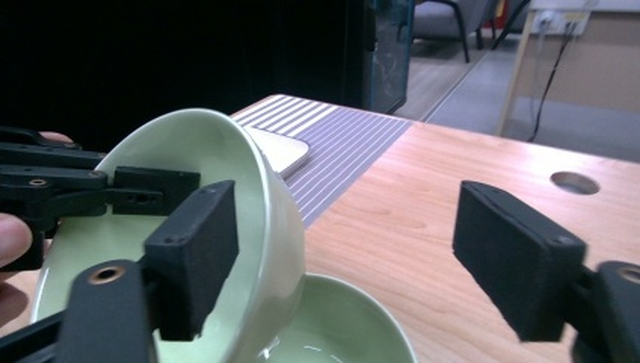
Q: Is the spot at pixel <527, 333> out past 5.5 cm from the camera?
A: Yes
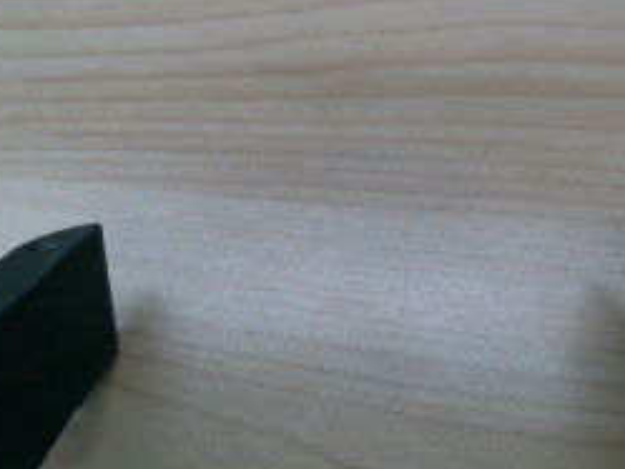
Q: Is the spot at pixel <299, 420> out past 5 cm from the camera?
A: Yes
